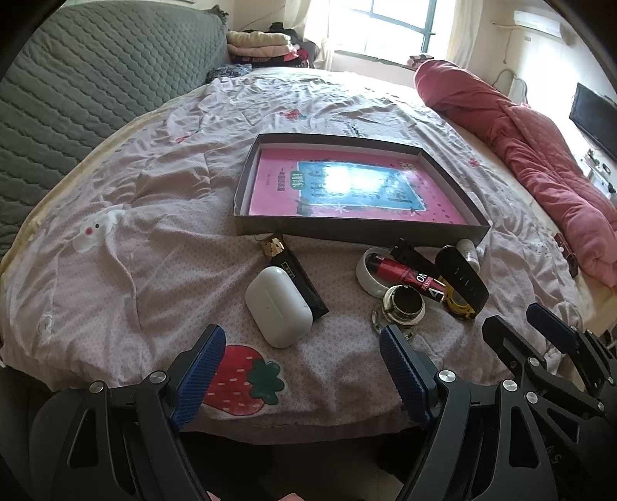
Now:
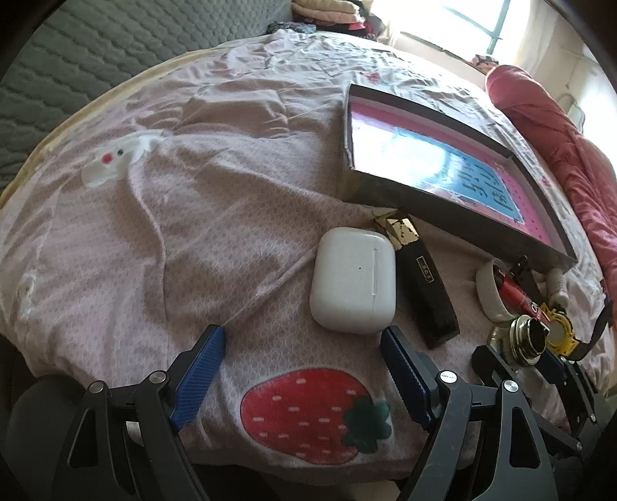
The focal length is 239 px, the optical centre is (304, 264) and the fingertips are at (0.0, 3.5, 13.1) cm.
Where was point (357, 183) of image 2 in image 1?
[241, 223]
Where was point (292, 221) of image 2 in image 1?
[206, 256]
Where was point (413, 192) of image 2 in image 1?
[288, 219]
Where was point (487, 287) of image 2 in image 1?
[361, 272]
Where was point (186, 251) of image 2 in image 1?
[147, 285]
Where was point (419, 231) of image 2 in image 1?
[289, 245]
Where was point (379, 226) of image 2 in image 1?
[261, 247]
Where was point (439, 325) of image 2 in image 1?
[314, 309]
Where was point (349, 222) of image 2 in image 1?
[240, 249]
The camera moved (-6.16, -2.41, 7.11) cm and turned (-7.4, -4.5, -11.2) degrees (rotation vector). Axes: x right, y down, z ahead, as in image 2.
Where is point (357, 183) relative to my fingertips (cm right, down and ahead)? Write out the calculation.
Match in image 1: (241, 223)
Lens distortion: small
With the camera's turn undone = (241, 223) rotated by (7.4, 4.5, 11.2) degrees = (271, 181)
Disparity in x = 271 - 357 = -86 px
Pixels from centre = 271 - 304 = -33 px
Depth = (focal length · move right - pixels from centre · move ahead) / disparity = (239 · (-6.16) - (-33) · 7.11) / (-86) = (-1472.24 - (-234.63)) / (-86) = -1237.61 / (-86) = 14.4 cm
Right of the camera ≈ 3.4 cm
Down from the camera ≈ -5.2 cm
Offset = (right, down, depth) - fingertips = (3.4, -5.2, 14.4) - (0.0, 3.5, 13.1) = (3.4, -8.7, 1.3) cm
Between the fingers? no
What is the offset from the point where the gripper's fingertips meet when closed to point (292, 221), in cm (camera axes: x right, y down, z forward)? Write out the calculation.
Match in image 1: (206, 256)
Lens distortion: too large to triangulate
Estimated depth ≈ 13.6 cm
Right of the camera = (x - centre x) · depth / focal length = (292 - 304) · 13.6 / 239 = -0.7 cm
Down from the camera = (y - centre y) · depth / focal length = (221 - 264) · 13.6 / 239 = -2.4 cm
Offset = (right, down, depth) - fingertips = (-0.7, -2.4, 13.6) - (0.0, 3.5, 13.1) = (-0.7, -5.9, 0.5) cm
Between the fingers? no
